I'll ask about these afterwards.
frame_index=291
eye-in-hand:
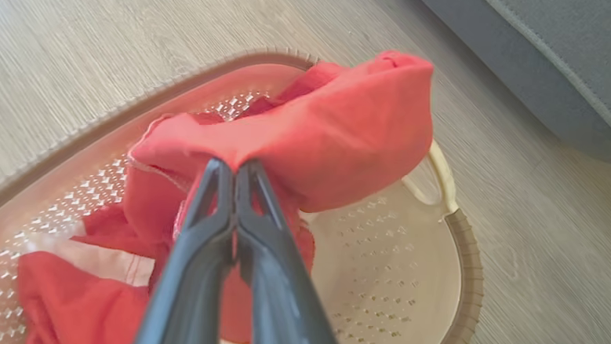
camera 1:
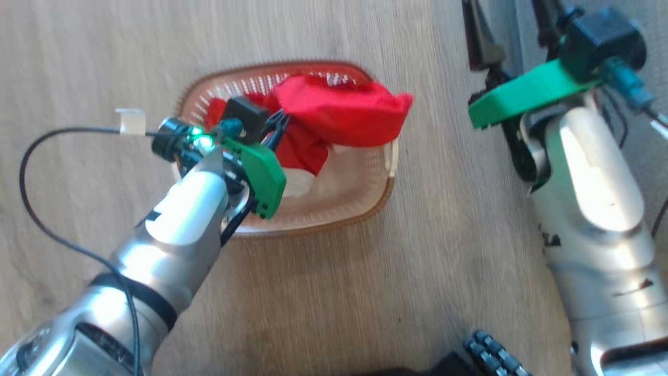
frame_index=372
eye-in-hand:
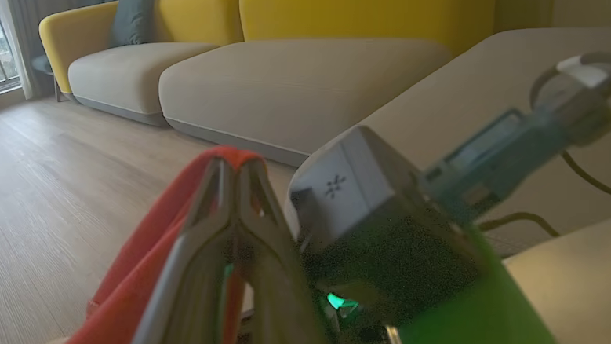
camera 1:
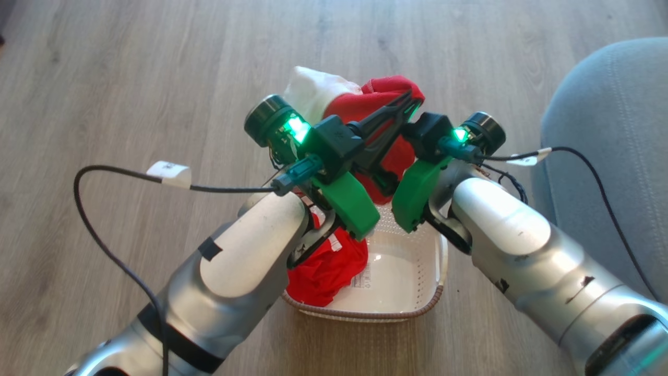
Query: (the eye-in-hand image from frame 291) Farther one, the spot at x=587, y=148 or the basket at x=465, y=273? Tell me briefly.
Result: The spot at x=587, y=148, it's more distant.
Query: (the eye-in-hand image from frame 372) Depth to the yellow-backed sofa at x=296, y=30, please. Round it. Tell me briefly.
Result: It's 176 centimeters away.
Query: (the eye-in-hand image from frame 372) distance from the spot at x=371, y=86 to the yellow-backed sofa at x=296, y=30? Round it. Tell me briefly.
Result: Approximately 84 centimeters.
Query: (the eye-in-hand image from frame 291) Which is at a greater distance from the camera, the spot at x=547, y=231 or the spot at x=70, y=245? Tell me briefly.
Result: It would be the spot at x=547, y=231.
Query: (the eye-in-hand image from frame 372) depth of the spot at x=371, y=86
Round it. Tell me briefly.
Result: That's 107 centimeters.
